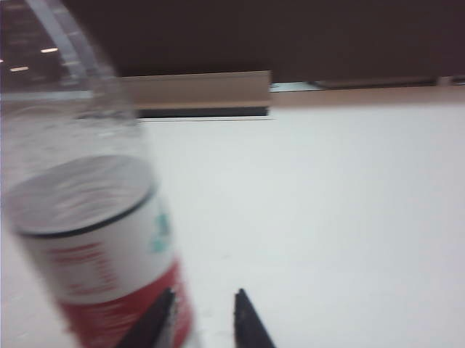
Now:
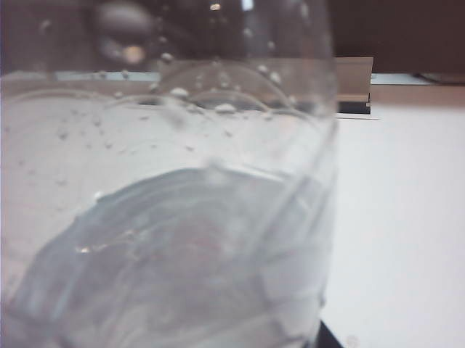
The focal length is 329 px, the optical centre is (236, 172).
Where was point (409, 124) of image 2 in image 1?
[292, 121]
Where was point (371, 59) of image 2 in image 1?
[267, 72]
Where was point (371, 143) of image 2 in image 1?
[261, 137]
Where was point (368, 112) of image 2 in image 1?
[265, 114]
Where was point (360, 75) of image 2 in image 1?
[260, 85]
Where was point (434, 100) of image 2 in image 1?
[316, 102]
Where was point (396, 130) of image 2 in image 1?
[281, 126]
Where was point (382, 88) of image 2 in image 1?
[281, 94]
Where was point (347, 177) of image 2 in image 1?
[237, 163]
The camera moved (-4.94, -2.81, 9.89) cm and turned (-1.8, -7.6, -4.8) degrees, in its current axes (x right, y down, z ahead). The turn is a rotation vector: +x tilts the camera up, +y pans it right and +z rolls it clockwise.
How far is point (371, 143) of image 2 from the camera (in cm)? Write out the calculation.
Same point in image 1: (261, 137)
Lens distortion: small
Without the rotation = (261, 137) rotated by (1.8, 7.6, 4.8) degrees = (309, 130)
Shift in x = 309 - 371 = -62 px
Pixels from centre = 309 - 236 = 73 px
Depth = (focal length * move right - pixels from centre * move ahead) / shift = (329 * (-4.94) - 73 * 9.89) / (-62) = (-1625.26 - 721.97) / (-62) = -2347.23 / (-62) = 37.9 cm
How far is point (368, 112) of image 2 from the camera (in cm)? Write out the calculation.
Same point in image 1: (265, 114)
Lens distortion: small
Without the rotation = (265, 114) rotated by (1.8, 7.6, 4.8) degrees = (315, 106)
Shift in x = 315 - 368 = -53 px
Pixels from centre = 315 - 236 = 79 px
Depth = (focal length * move right - pixels from centre * move ahead) / shift = (329 * (-4.94) - 79 * 9.89) / (-53) = (-1625.26 - 781.31) / (-53) = -2406.57 / (-53) = 45.4 cm
